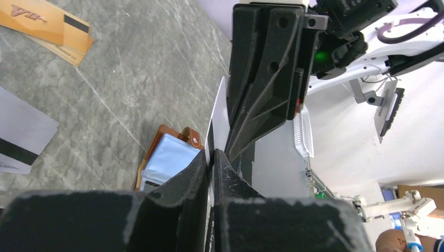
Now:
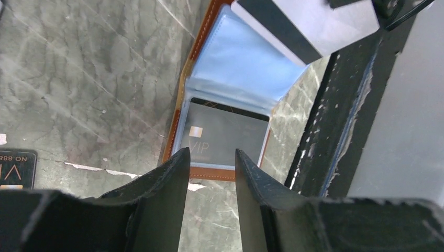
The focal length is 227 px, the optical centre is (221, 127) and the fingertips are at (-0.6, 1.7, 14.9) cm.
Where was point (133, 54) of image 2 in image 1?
[113, 156]
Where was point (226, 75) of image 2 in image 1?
[164, 168]
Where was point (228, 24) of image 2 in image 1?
[167, 140]
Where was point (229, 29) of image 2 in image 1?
[167, 143]
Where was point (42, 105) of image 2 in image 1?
[59, 183]
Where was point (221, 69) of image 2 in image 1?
[162, 164]
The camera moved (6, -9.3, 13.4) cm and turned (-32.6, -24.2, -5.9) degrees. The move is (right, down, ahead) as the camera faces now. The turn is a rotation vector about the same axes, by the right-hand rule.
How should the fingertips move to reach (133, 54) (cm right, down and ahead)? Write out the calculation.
Same point in image 1: (113, 156)
Lens distortion: small
Corrected for the turn = (113, 156) rotated by (32.6, 24.2, 5.9) degrees = (218, 15)
Parallax in x = 218 - 133 = 85 px
Pixels from centre = 218 - 221 = -3 px
Depth = (focal length × move right - pixels from centre × move ahead) / parallax = (227 × 6 - (-3) × 13.4) / 85 = (1362 - (-40.2)) / 85 = 1402.2 / 85 = 16.5 cm
Right of the camera = (x - centre x) × depth / focal length = (133 - 221) × 16.5 / 227 = -6.4 cm
Down from the camera = (y - centre y) × depth / focal length = (54 - 127) × 16.5 / 227 = -5.3 cm
Offset = (right, down, depth) - fingertips = (-6.4, -5.3, 16.5) - (-0.6, 1.7, 14.9) = (-5.8, -7.0, 1.6) cm
Between the fingers? no
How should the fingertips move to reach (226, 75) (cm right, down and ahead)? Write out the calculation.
Same point in image 1: (164, 168)
Lens distortion: small
Corrected for the turn = (164, 168) rotated by (32.6, 24.2, 5.9) degrees = (267, 31)
Parallax in y = 31 - 75 = -44 px
Pixels from centre = 31 - 127 = -96 px
Depth = (focal length × move down - pixels from centre × move ahead) / parallax = (227 × (-9.3) - (-96) × 13.4) / (-44) = (-2111.1 - (-1286.4)) / (-44) = -824.7 / (-44) = 18.7 cm
Right of the camera = (x - centre x) × depth / focal length = (226 - 221) × 18.7 / 227 = 0.4 cm
Down from the camera = (y - centre y) × depth / focal length = (75 - 127) × 18.7 / 227 = -4.3 cm
Offset = (right, down, depth) - fingertips = (0.4, -4.3, 18.7) - (-0.6, 1.7, 14.9) = (1.0, -6.0, 3.8) cm
Between the fingers? no
